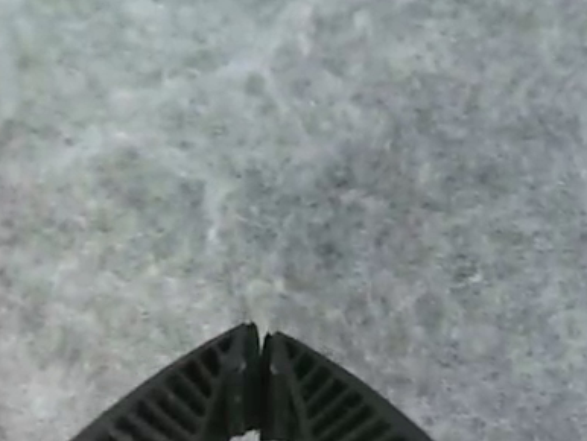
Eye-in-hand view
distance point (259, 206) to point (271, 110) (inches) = 0.8
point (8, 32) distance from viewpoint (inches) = 5.3
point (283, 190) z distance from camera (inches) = 5.4
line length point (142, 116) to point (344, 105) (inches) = 1.6
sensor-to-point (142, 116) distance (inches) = 5.4
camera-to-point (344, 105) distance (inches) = 5.4
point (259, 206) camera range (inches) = 5.4
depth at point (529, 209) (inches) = 5.5
